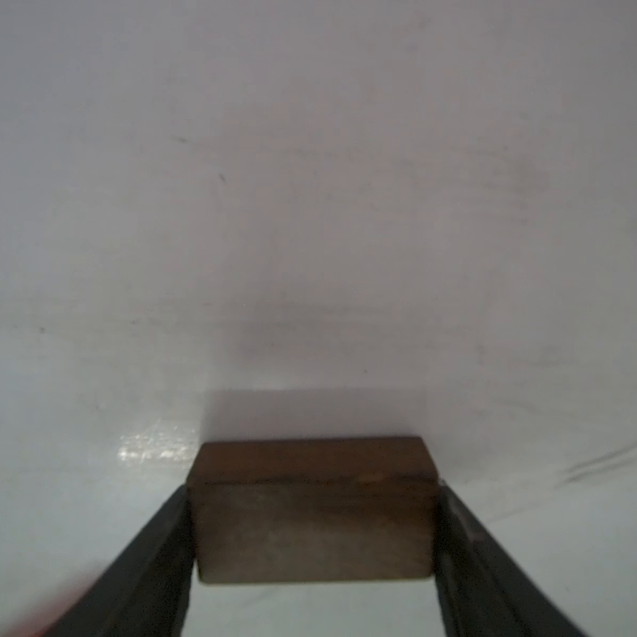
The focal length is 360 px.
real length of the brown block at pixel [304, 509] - 58 millimetres
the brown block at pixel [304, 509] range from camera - 85 millimetres
